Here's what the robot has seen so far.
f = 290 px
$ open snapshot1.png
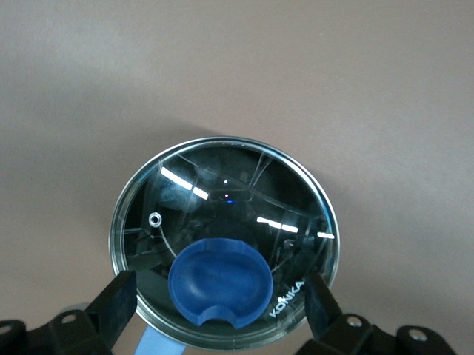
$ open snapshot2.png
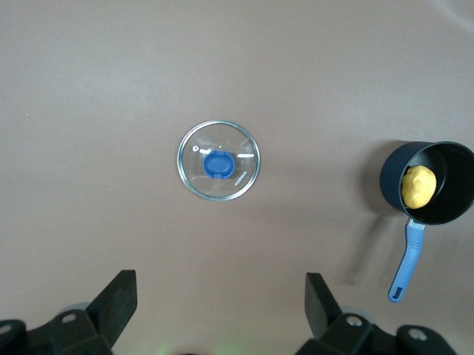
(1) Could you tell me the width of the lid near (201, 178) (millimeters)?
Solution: 174 mm.
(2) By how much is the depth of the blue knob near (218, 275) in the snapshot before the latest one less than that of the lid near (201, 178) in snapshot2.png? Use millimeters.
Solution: 444 mm.
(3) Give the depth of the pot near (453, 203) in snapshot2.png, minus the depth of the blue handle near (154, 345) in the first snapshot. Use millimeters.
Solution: 361 mm.
